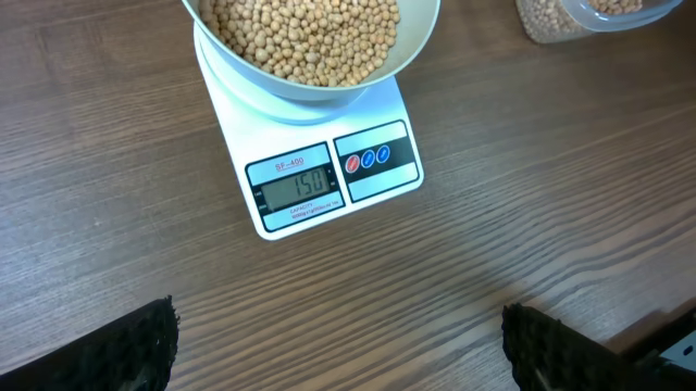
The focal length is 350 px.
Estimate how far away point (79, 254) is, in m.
0.249
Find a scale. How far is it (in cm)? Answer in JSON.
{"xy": [324, 153], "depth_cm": 28.6}
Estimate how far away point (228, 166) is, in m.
0.283
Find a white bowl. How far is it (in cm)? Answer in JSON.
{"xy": [409, 30], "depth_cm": 25.5}
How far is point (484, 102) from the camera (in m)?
0.359
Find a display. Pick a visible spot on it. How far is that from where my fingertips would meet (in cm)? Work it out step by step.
Where the fingertips would meet: pixel (346, 321), depth ≈ 9.5 cm
Display: pixel (298, 188), depth ≈ 28.0 cm
Forward = object depth - fingertip depth = 28.0 - 9.5 = 18.5 cm
Right of the fingertips ≈ -4.0 cm
Down from the fingertips ≈ -4.0 cm
Distance = √(forward² + right² + down²) = √(18.5² + (-4.0)² + (-4.0)²) = 19.3 cm
